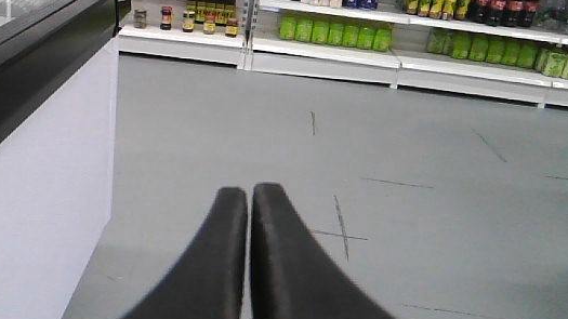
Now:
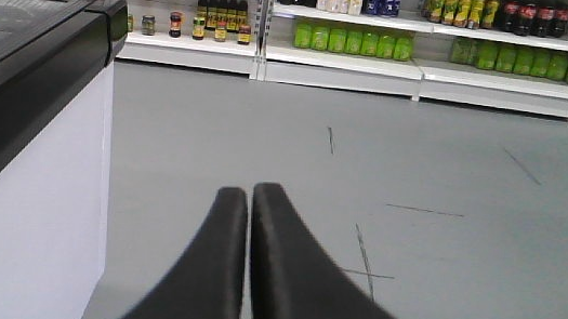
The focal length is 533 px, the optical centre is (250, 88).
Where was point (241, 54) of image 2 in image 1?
[229, 46]
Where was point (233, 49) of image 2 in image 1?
[221, 41]
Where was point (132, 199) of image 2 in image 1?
[129, 174]
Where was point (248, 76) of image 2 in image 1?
[236, 66]
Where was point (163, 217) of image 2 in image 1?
[158, 190]
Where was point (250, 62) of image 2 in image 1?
[237, 53]
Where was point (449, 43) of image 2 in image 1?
[425, 34]
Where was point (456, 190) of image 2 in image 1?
[427, 166]
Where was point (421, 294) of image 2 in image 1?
[391, 252]
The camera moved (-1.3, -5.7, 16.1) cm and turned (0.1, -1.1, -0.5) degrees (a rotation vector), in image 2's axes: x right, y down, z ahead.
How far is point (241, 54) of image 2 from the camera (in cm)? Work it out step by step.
In image 1: (229, 46)
Lens distortion: small
Corrected for the turn = (229, 46) rotated by (-0.1, 1.1, 0.5) degrees = (240, 47)
Disparity in y = 47 − 54 = -7 px, too small to triangulate
Estimated depth ≈ 295.2 cm
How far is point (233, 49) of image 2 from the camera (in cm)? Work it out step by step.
In image 1: (221, 41)
Lens distortion: small
Corrected for the turn = (221, 41) rotated by (-0.1, 1.1, 0.5) degrees = (232, 42)
Disparity in y = 42 − 49 = -7 px, too small to triangulate
Estimated depth ≈ 299.4 cm
